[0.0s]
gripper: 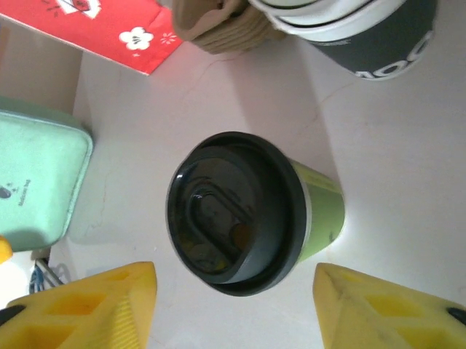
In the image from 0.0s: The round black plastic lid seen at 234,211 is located 5 centimeters from the end effector's fingertips.
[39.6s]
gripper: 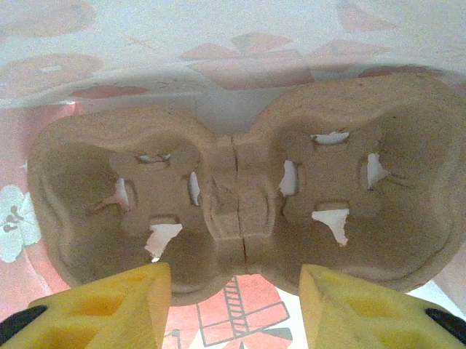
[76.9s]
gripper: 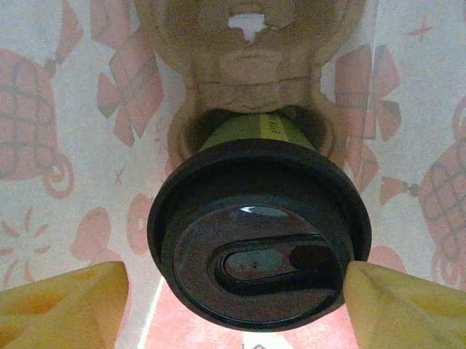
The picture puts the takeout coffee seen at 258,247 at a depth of 9 centimeters.
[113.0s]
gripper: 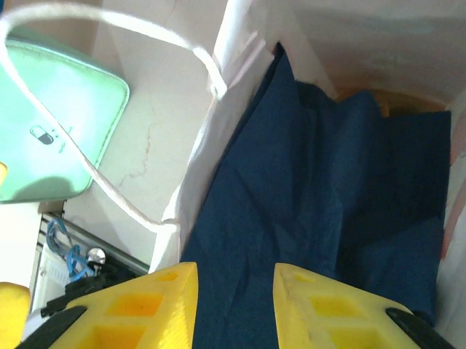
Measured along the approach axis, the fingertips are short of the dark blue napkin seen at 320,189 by 12 centimeters.
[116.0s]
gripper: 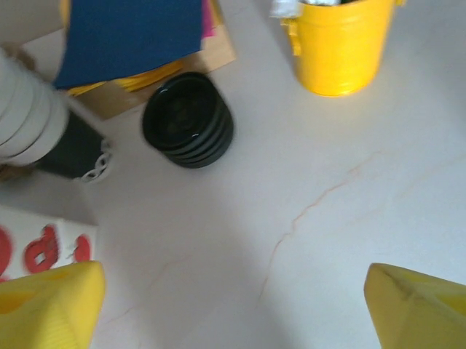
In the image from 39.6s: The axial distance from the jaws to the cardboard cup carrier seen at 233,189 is 4 centimeters.
